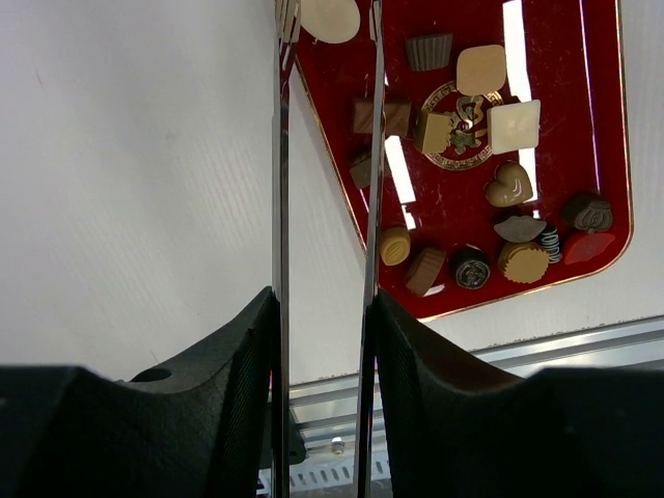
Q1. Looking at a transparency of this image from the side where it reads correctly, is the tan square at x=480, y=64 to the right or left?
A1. right

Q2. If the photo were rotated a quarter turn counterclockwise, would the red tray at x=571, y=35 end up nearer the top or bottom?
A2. top

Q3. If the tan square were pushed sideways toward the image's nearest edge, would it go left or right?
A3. right

